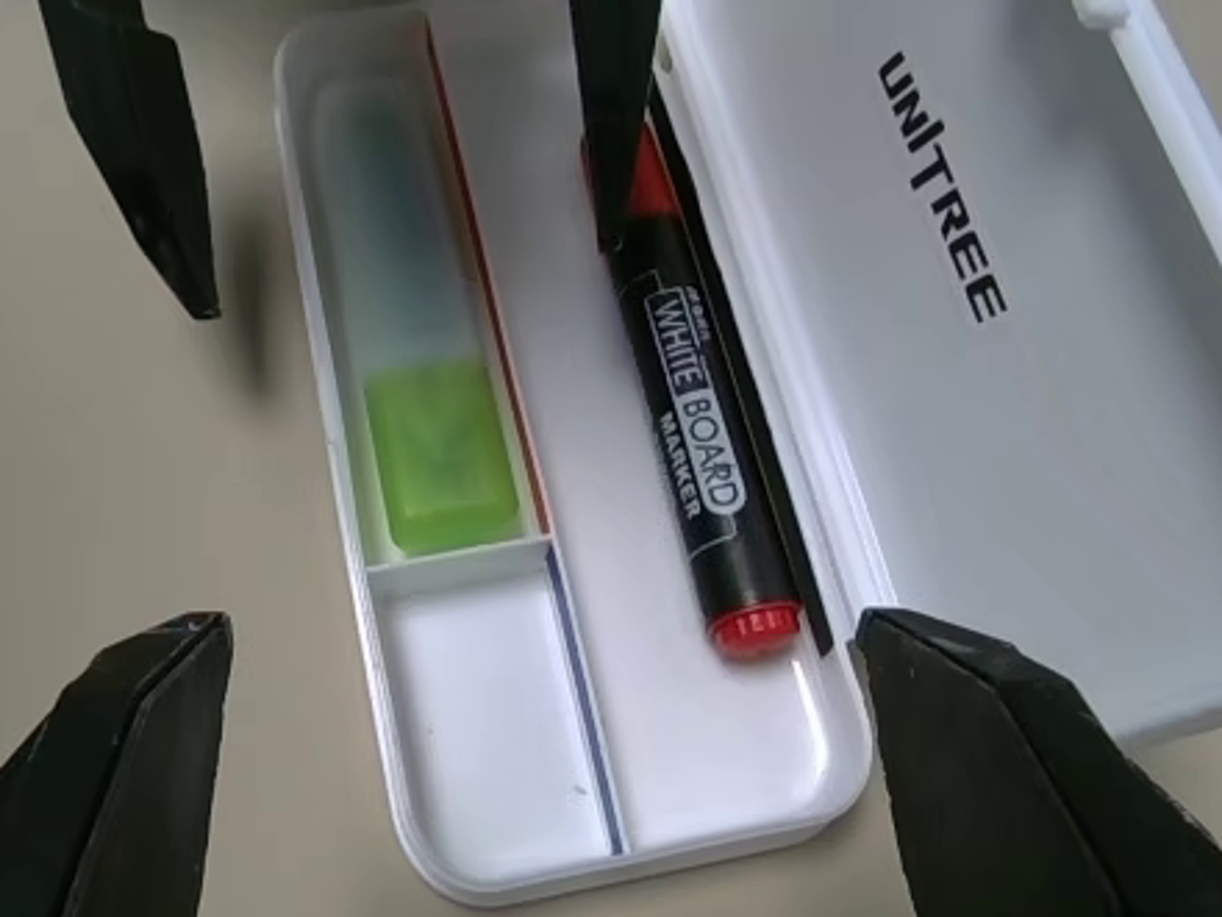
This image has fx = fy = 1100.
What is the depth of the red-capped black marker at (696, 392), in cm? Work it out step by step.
Physical span ≈ 1.6 cm
Edges: (651, 407), (728, 383)
Apparent span = √((728 − 651)² + (407 − 383)²) = 81 px
Distance = focal length × physical span ÷ apparent span = 1100 × 1.6 ÷ 81 = 21.7 cm
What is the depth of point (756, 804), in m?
0.197
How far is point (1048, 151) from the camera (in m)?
0.161
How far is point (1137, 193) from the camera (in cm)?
14.6
